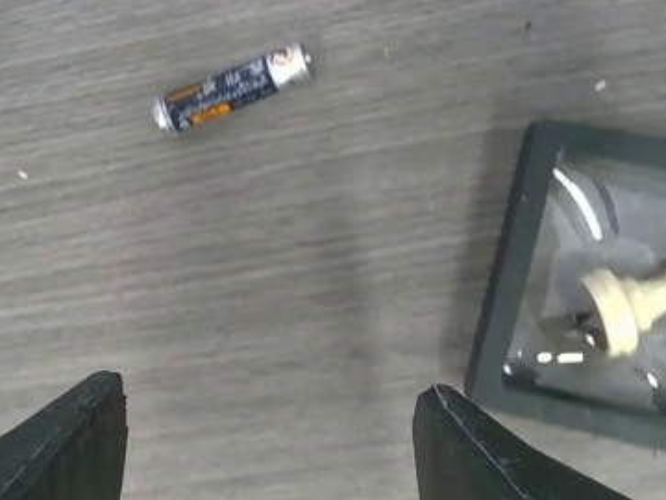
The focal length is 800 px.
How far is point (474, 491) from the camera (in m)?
0.101
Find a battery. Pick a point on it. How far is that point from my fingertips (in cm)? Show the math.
Where the fingertips would meet: pixel (267, 401), depth: about 14.9 cm
Battery: pixel (211, 99), depth: about 20.4 cm
Ahead = object depth - fingertip depth = 20.4 - 14.9 = 5.5 cm
Right of the fingertips: about -1.5 cm
Down from the fingertips: about -7.1 cm
Distance = sqrt(ahead^2 + right^2 + down^2) = sqrt(5.5^2 + (-1.5)^2 + (-7.1)^2) = 9.1 cm
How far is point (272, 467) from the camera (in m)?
0.221
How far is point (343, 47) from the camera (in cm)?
20.7
